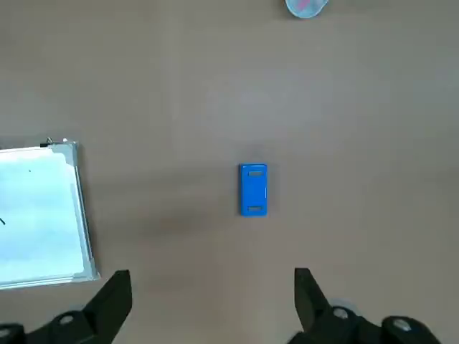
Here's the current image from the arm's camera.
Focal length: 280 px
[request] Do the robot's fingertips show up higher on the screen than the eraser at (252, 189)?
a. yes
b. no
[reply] b
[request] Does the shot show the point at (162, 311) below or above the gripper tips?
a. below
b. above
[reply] a
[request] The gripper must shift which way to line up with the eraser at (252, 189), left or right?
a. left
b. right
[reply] b
